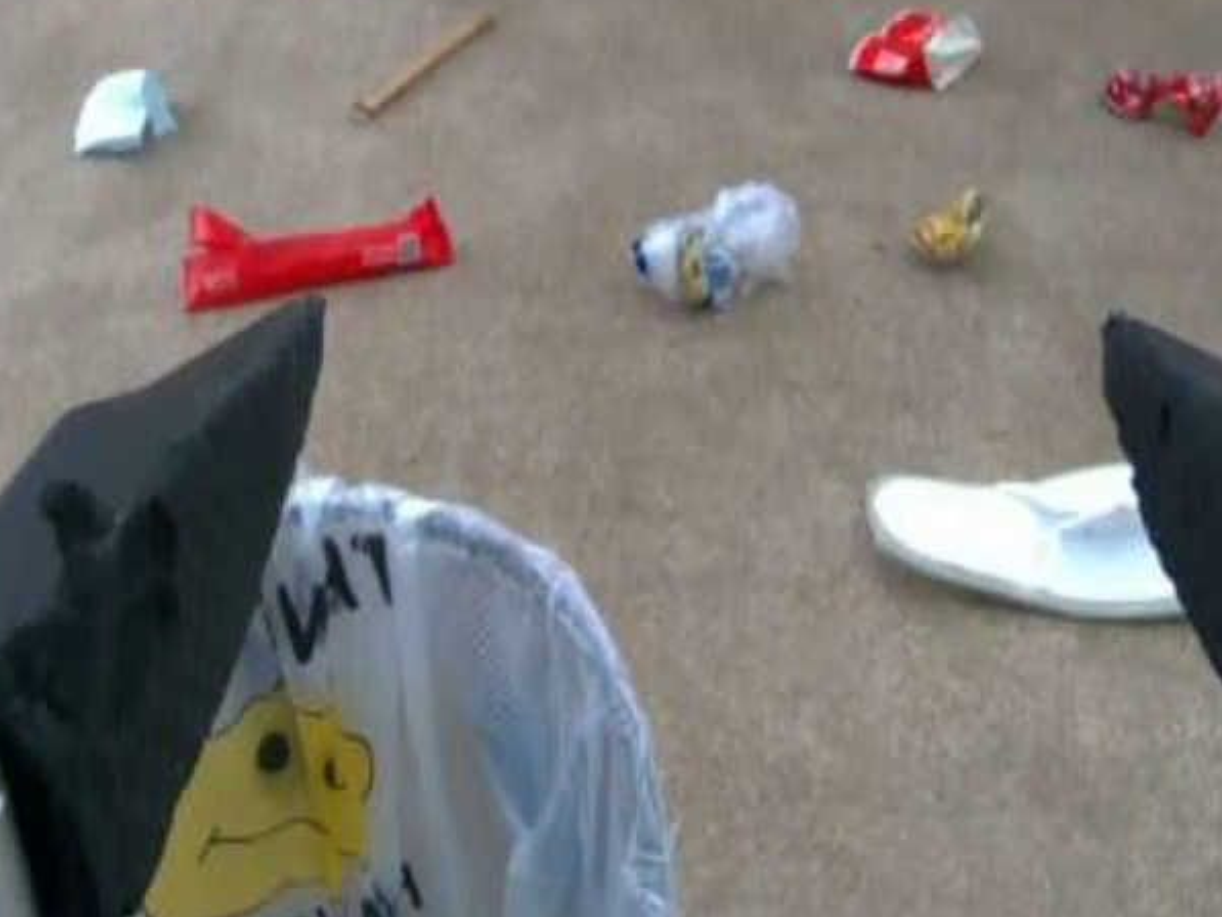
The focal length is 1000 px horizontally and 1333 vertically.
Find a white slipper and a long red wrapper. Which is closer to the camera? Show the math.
White slipper: at (1057, 545), depth ≈ 67.7 cm
Long red wrapper: at (238, 269), depth ≈ 86.9 cm
Comparison: 67.7 < 86.9
Closer to the camera: white slipper
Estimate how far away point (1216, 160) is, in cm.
106.0
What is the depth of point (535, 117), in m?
1.110
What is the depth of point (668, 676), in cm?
63.4
